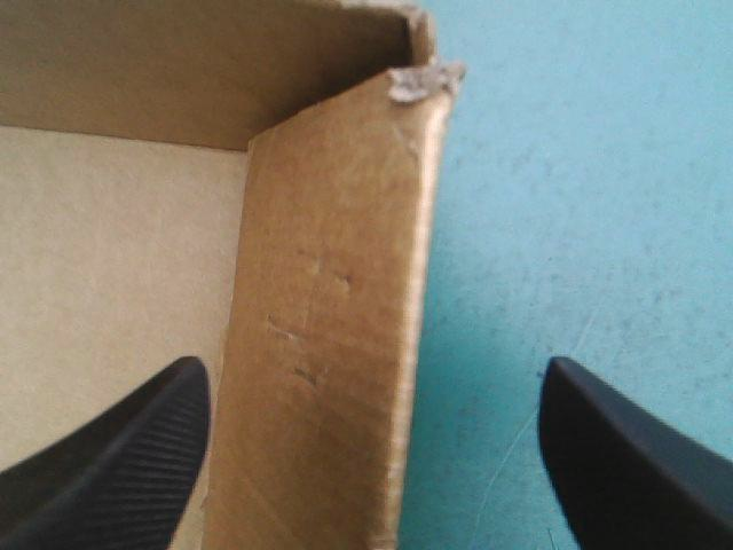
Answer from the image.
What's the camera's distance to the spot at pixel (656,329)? 195mm
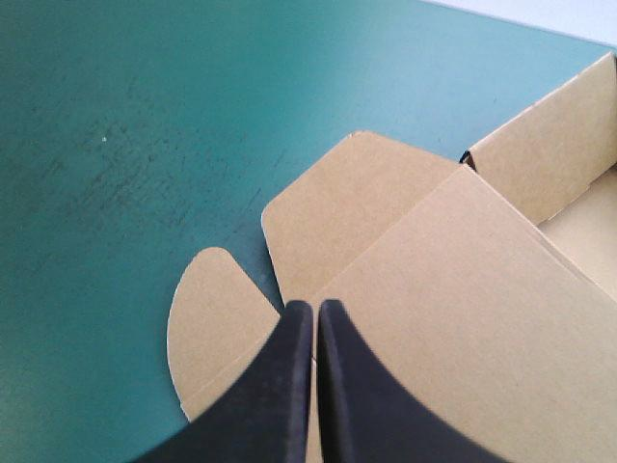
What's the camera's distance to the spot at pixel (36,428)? 354mm
